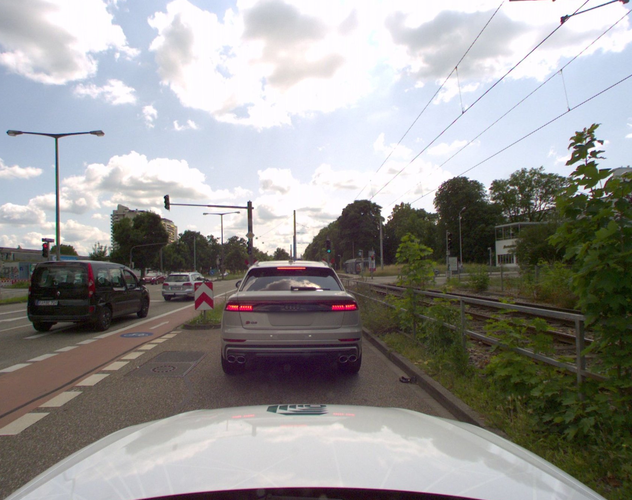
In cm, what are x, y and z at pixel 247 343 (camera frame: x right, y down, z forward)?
(-88, 117, 449)

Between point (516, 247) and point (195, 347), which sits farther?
point (516, 247)

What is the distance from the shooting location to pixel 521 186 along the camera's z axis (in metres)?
72.4

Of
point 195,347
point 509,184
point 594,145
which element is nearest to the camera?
point 594,145

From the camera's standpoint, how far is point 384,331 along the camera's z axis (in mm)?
7847

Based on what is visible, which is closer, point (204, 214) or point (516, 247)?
point (516, 247)

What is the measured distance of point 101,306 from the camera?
342 inches

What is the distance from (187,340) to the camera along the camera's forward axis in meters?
7.50

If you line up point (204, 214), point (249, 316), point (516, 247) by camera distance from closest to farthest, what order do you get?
point (249, 316) → point (516, 247) → point (204, 214)

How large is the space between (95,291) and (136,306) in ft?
7.87

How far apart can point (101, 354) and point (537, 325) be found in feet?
21.8

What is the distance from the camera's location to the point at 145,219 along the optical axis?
60.7m

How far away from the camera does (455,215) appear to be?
233 ft

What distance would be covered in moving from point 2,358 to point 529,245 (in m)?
27.2

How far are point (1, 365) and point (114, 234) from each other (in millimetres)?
57400

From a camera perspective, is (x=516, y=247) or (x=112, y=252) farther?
(x=112, y=252)

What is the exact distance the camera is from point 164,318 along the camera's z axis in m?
11.3

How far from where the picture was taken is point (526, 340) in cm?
369

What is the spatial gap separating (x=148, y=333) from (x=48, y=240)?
16532 millimetres

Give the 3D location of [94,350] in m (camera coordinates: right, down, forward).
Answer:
(-4.21, 1.88, 6.50)

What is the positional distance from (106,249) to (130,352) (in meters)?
64.6

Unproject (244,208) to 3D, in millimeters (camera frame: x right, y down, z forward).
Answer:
(-4509, -2512, 22322)

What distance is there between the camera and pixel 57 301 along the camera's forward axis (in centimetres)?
827
